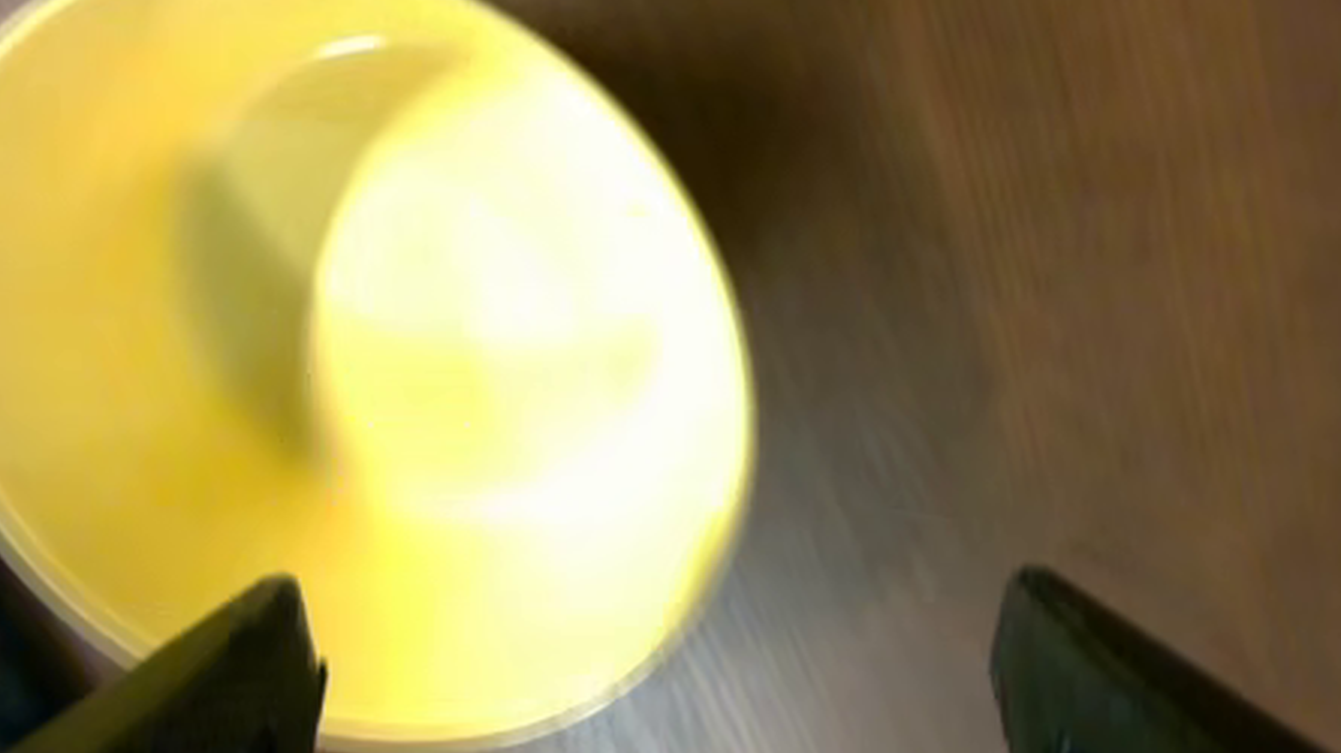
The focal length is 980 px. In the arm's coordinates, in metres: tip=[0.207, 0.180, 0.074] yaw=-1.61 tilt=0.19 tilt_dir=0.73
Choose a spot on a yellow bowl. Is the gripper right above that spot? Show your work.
Yellow bowl: pixel (317, 317)
Where the gripper would land: (721, 328)
Gap right in the picture ≈ -0.077 m
Gap up in the picture ≈ -0.004 m
Picture right, in the arm's axes = (cos(yaw), sin(yaw)) = (cos(-1.61), sin(-1.61)) = (-0.039, -0.999)
Picture up, in the arm's axes = (-sin(yaw), cos(yaw)) = (0.999, -0.039)
Move = gap right · picture right + gap up · picture up = -0.077 · (-0.039, -0.999) + (-0.004) · (0.999, -0.039) = (-0.001, 0.077) m
Goal = tip + move = (0.207, 0.180) + (-0.001, 0.077) = (0.206, 0.257) m
Distance to move = √((-0.001)² + 0.077²) = 0.077 m
Lined up (within 0.02 m)? 0.077 ≥ 0.02, so no
